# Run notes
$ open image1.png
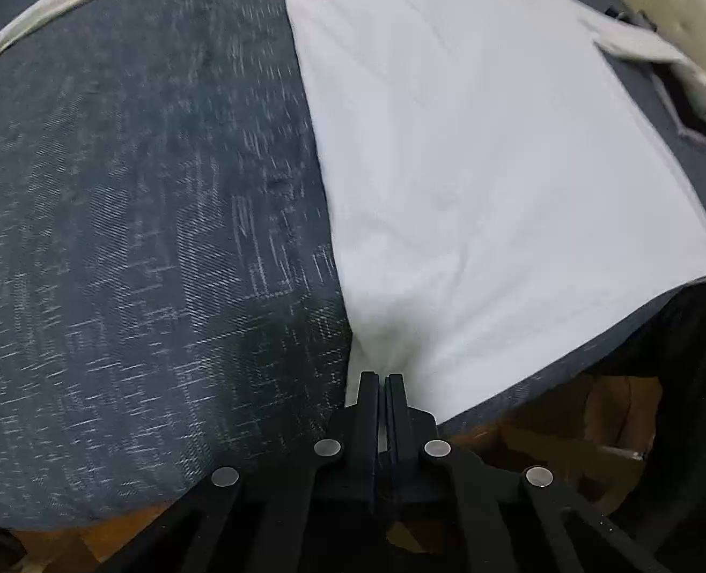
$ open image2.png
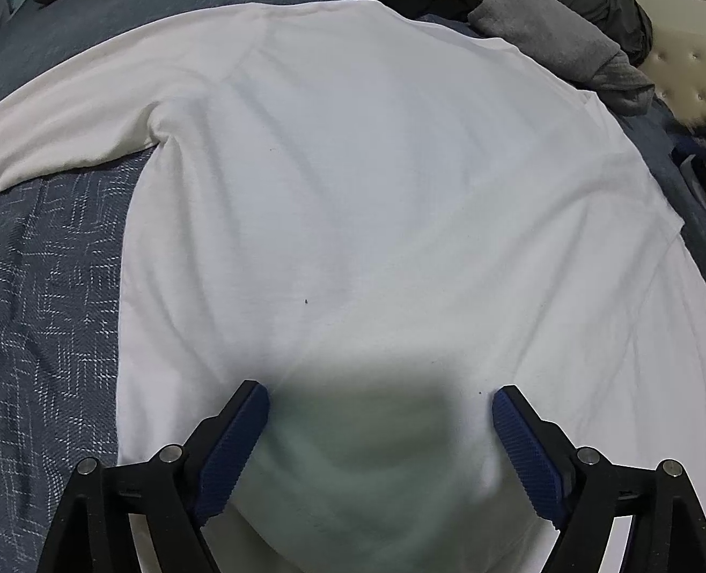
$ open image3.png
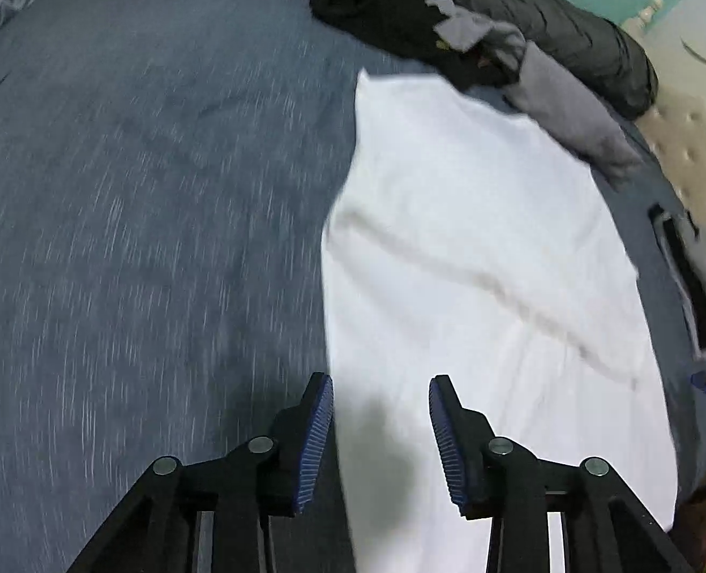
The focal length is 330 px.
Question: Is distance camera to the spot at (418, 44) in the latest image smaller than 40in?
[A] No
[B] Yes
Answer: B

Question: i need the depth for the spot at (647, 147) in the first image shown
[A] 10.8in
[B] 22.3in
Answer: A

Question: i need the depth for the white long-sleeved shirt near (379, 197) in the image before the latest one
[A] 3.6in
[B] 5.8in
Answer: B

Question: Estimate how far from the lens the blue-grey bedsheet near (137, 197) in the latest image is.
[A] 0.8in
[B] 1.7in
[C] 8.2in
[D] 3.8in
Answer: C

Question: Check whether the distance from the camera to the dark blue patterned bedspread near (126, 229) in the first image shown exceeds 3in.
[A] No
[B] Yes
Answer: B

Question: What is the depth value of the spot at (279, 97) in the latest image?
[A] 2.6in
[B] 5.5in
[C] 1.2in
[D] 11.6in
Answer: D

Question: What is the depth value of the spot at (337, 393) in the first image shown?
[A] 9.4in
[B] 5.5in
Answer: B

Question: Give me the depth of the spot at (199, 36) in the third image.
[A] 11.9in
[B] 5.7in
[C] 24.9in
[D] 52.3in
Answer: A

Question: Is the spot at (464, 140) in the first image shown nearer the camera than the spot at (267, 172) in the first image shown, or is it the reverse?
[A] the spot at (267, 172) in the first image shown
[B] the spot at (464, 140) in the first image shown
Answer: A

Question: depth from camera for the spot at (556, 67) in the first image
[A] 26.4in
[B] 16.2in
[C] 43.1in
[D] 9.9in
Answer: D

